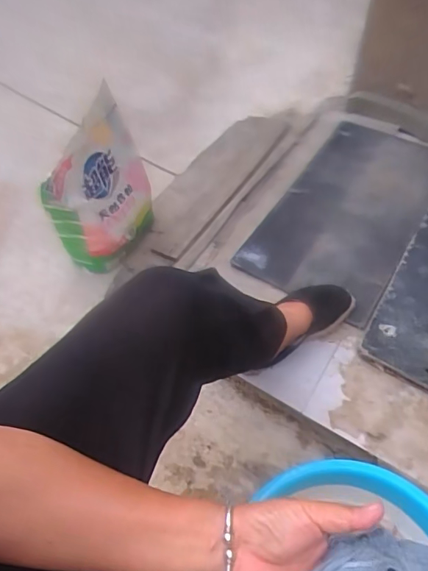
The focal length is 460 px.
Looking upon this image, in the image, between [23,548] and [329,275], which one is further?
[329,275]

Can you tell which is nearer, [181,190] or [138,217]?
[138,217]

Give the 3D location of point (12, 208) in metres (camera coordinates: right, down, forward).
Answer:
(-0.484, -0.185, 1.096)

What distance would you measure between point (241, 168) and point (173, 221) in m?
0.240

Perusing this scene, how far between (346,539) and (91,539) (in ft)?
0.643

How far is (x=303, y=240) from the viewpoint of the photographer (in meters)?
0.919

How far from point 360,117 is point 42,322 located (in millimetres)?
917

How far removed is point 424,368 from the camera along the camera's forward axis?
750 millimetres

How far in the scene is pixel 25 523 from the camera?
328mm

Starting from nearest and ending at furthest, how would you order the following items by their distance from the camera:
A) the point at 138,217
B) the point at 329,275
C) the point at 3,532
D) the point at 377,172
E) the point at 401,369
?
the point at 3,532, the point at 401,369, the point at 329,275, the point at 138,217, the point at 377,172

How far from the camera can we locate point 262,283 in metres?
0.875

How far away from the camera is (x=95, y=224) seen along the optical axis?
88.4cm

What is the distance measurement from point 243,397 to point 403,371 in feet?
0.899

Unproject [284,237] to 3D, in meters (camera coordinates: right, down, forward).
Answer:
(0.143, -0.098, 0.930)

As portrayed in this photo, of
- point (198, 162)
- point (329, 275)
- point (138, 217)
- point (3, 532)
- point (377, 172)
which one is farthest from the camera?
point (198, 162)

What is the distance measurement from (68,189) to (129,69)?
792mm

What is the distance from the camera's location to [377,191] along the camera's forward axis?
3.400 feet

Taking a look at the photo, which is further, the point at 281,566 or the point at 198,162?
the point at 198,162

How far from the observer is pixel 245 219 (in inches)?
38.68

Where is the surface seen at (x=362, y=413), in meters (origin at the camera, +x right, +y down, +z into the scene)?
(0.238, 0.204, 0.728)

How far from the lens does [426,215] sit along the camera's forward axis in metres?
0.946

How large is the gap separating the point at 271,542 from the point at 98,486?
0.454ft

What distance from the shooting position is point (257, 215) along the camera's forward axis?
984 mm
